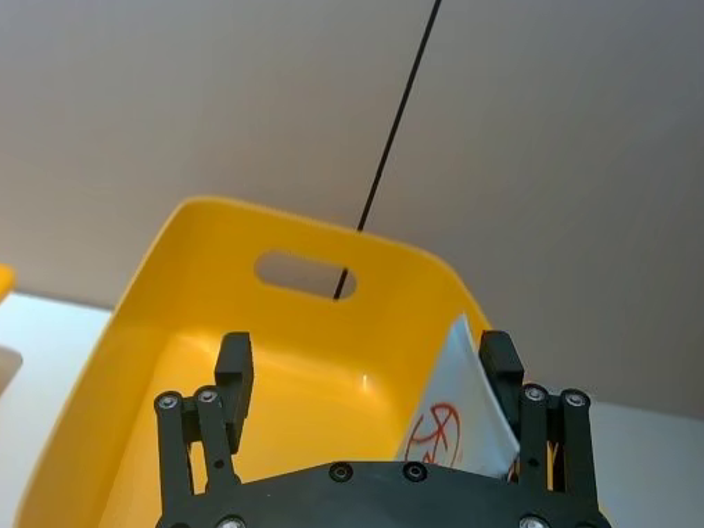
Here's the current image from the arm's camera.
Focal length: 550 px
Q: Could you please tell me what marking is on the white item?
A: It has red, hand-drawn-looking lines with a curved outline.
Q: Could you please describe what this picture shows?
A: A black two-fingered gripper is positioned over a yellow plastic bin holding a white item with red markings, with a plain greyish wall behind it.
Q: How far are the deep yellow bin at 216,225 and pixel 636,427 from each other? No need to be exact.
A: Close to 433 mm.
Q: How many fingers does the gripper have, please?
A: The gripper has two fingers.
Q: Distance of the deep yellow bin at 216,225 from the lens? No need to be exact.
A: About 384 mm from the camera.
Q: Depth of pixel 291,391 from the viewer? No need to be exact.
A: That's 416 mm.
